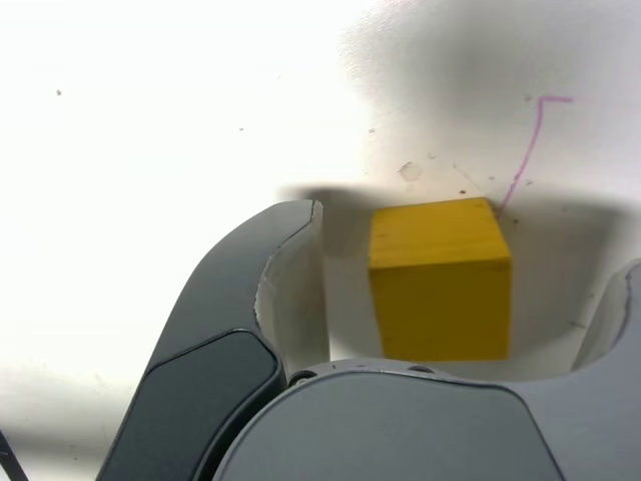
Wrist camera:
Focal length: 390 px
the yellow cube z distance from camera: 4.4 inches.
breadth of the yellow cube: 1.6 inches.
